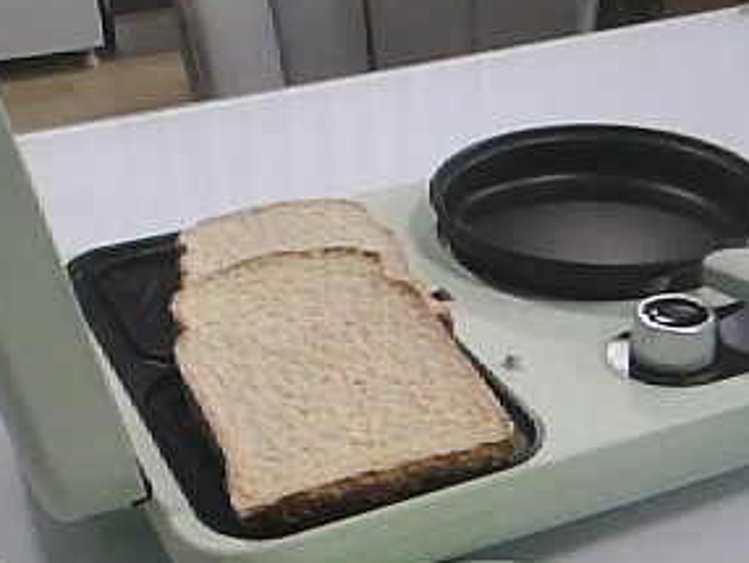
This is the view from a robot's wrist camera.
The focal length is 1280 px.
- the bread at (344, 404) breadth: 4.1 in.
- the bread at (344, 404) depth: 18.6 in.
